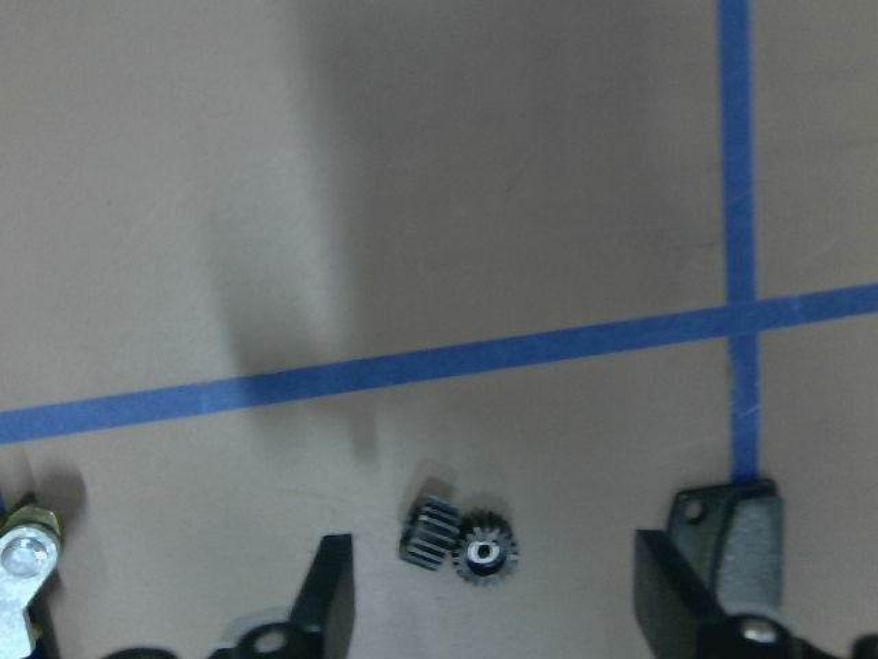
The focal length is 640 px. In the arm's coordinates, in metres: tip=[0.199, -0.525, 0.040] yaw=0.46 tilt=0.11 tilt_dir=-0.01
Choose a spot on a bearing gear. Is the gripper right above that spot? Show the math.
Bearing gear: pixel (486, 552)
Spot straight below the gripper: (467, 484)
Gap right in the picture ≈ 0.006 m
Gap up in the picture ≈ -0.022 m
Picture right, in the arm's axes = (cos(yaw), sin(yaw)) = (cos(0.46), sin(0.46)) = (0.896, 0.444)
Picture up, in the arm's axes = (-sin(yaw), cos(yaw)) = (-0.444, 0.896)
Move = gap right · picture right + gap up · picture up = 0.006 · (0.896, 0.444) + (-0.022) · (-0.444, 0.896) = (0.015, -0.017) m
New position = tip + move = (0.199, -0.525) + (0.015, -0.017) = (0.214, -0.542) m
Distance to move = √(0.015² + (-0.017)²) = 0.023 m
Lined up (within 0.02 m)? 0.023 ≥ 0.02, so no
